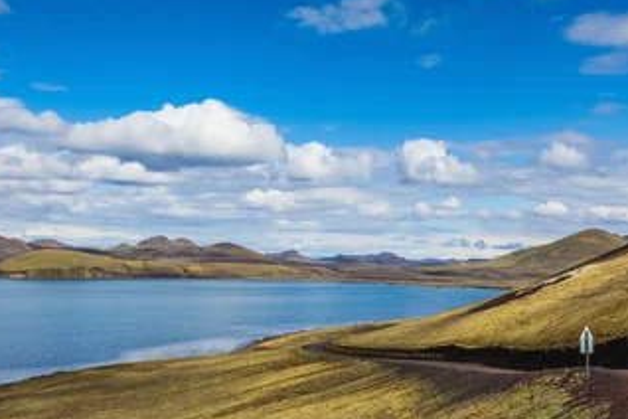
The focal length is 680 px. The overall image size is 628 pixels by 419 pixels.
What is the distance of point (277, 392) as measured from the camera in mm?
73925

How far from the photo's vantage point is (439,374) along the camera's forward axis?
64.4 m

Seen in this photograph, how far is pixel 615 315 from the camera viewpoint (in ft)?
214

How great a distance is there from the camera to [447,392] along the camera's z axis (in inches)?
2213

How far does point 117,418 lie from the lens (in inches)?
2878

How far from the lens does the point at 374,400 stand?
2387 inches

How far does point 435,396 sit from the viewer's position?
56.1 meters

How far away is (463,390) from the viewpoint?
55.0 metres
